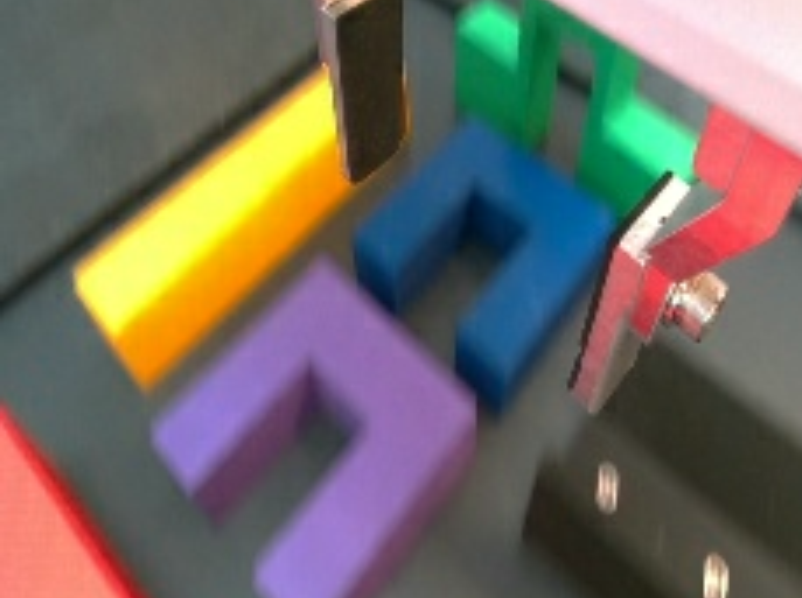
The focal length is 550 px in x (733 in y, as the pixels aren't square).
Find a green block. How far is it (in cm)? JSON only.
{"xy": [509, 64], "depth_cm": 32.7}
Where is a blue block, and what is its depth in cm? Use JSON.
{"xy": [548, 236], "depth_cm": 28.2}
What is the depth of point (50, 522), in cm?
18.8
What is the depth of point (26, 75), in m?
0.294
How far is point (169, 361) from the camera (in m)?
0.280
